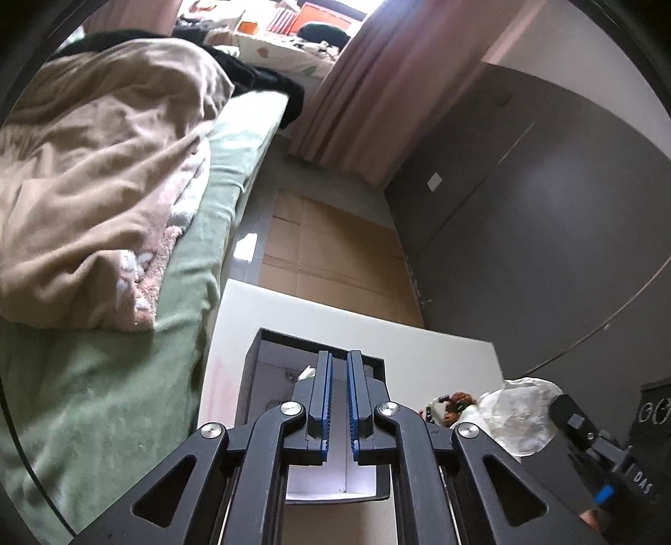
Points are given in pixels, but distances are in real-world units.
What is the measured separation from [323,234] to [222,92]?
75.0cm

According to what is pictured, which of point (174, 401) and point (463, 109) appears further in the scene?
point (463, 109)

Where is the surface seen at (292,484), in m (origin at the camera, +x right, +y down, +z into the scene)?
(-0.035, 0.147, 0.155)

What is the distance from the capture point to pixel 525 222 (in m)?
0.677

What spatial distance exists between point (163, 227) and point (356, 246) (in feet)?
3.171

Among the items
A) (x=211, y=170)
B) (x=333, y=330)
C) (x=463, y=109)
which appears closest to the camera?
(x=333, y=330)

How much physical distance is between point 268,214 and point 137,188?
823 mm

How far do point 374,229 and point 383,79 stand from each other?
0.835m

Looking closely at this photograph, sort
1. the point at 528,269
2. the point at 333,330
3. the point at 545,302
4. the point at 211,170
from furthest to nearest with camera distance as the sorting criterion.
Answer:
the point at 528,269
the point at 545,302
the point at 211,170
the point at 333,330

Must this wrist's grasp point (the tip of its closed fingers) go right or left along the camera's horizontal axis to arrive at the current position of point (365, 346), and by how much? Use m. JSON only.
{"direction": "right", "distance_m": 0.030}

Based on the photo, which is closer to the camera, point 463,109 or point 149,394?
point 149,394

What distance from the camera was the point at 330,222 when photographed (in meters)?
1.156

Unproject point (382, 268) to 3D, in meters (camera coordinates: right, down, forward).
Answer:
(0.199, -0.103, 1.132)

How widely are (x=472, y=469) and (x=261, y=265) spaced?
33.67 inches

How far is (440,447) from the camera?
0.199 feet

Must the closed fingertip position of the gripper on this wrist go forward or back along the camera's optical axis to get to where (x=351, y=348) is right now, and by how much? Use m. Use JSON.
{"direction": "forward", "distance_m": 0.135}

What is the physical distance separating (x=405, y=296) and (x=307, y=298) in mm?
460

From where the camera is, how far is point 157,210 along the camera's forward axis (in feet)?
0.702

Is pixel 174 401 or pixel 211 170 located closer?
pixel 174 401

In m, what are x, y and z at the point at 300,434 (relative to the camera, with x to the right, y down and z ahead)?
(-0.011, 0.043, 0.069)

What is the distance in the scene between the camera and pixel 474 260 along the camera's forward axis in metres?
0.860

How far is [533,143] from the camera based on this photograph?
2.092 ft

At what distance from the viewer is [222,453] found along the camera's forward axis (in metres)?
0.057

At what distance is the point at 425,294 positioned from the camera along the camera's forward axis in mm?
1076

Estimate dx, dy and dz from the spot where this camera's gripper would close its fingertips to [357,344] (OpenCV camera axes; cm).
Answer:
(2.1, 2.2, 14.2)

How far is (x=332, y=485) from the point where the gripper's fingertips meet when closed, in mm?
129

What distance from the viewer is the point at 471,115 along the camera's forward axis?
3.118ft
